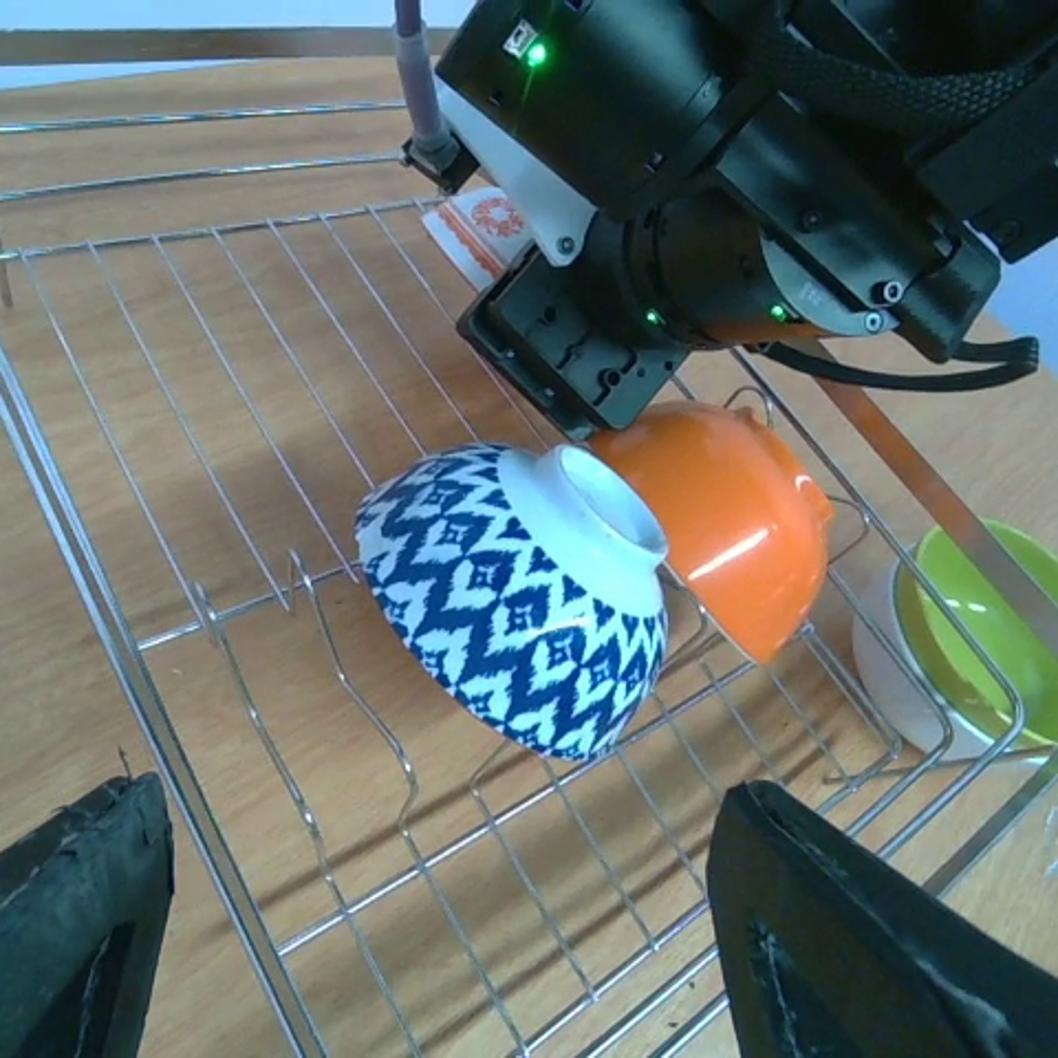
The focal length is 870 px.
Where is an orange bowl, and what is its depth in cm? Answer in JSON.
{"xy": [741, 512], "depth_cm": 30.6}
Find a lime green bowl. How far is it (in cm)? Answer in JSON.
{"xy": [948, 671], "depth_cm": 35.9}
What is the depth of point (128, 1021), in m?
0.084
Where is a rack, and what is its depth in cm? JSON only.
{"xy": [208, 309], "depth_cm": 42.3}
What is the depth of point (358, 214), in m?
0.495
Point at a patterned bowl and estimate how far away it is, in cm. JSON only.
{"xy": [512, 560], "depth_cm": 24.5}
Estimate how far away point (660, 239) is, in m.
0.237
